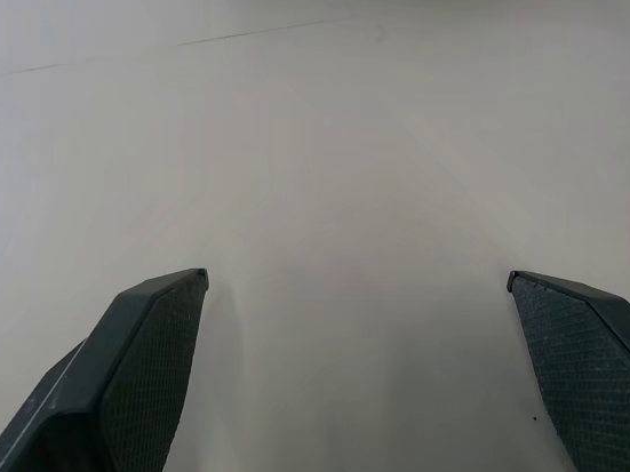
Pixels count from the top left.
[INFO] point column 350, row 327 camera depth (inches): 4
[INFO] distant one of point column 367, row 28, point column 274, row 423: point column 367, row 28
[INFO] sensor-to-point column 584, row 438 distance (inches): 3
[INFO] distance between point column 274, row 423 and point column 584, row 438 (inches): 2
